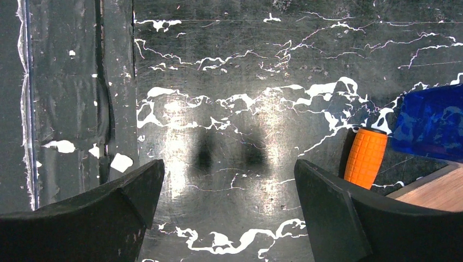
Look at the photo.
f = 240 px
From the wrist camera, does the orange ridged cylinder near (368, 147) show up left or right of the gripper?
right
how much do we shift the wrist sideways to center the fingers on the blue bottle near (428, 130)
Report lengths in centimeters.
16.4 to the right
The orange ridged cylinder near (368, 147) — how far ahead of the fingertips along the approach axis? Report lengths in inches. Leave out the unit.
1.7
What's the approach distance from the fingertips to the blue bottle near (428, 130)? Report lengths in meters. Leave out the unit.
0.042
